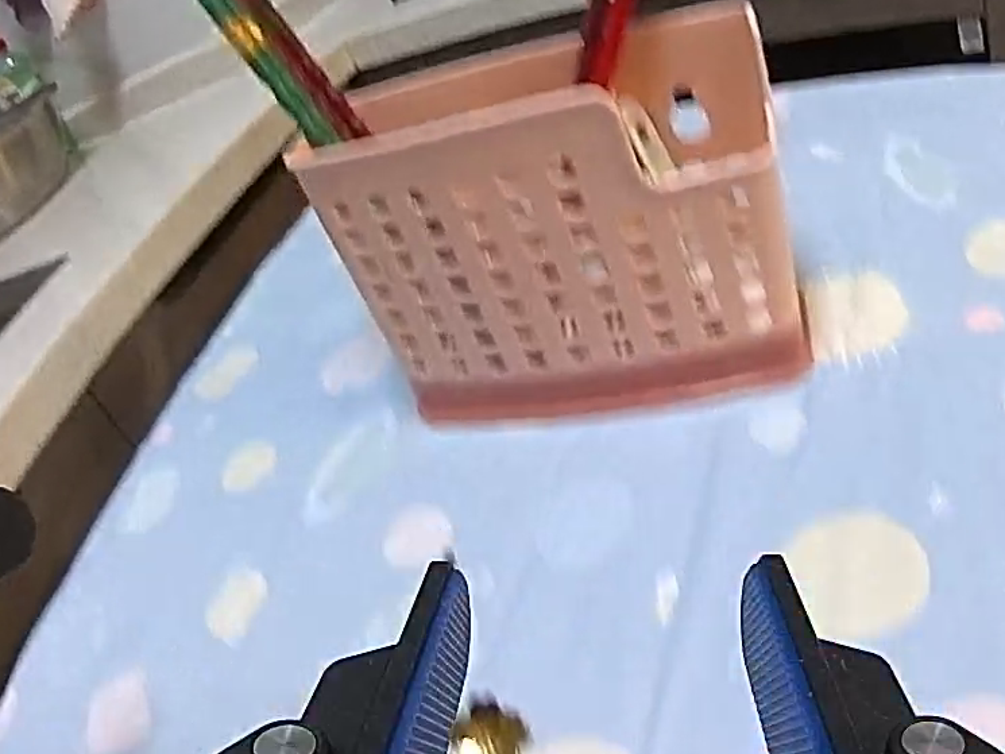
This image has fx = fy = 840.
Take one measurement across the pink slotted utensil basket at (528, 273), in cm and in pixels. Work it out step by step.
Actual size ≈ 15.7 cm
Edge pixels: (514, 49), (582, 413)
Size in pixels = √((582 − 514)² + (413 − 49)²) = 370 px
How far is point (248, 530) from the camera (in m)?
0.368
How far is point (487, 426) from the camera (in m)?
0.376
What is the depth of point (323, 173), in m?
0.301
